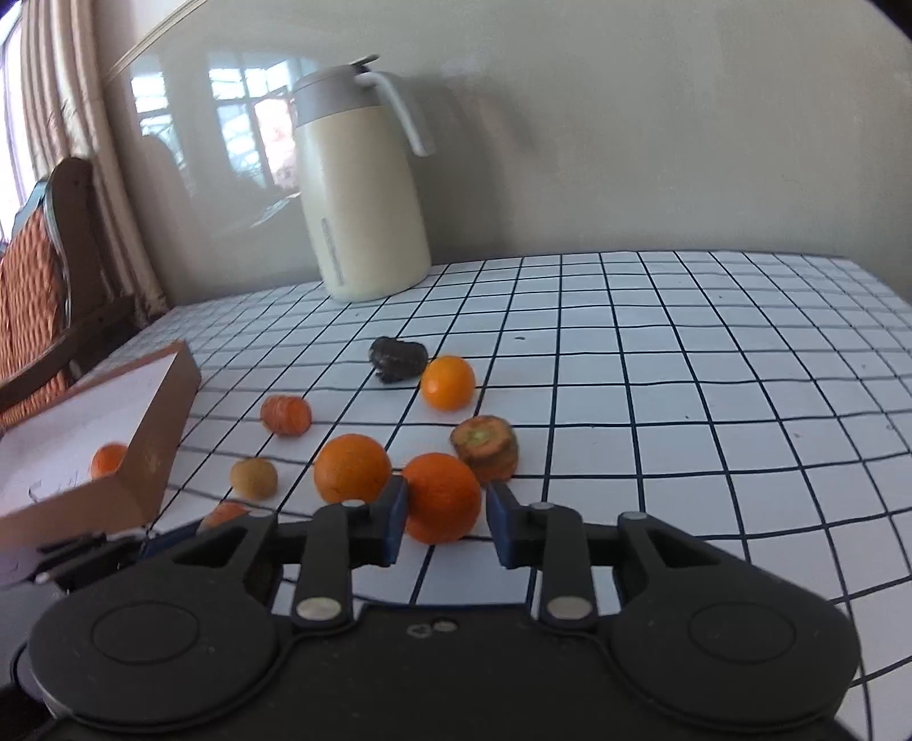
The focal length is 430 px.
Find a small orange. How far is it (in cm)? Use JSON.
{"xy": [448, 379], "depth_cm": 25.4}
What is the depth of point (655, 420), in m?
0.22
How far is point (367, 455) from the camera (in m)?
0.20
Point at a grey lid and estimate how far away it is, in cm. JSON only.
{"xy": [328, 91], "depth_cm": 35.3}
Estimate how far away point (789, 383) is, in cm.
21.3
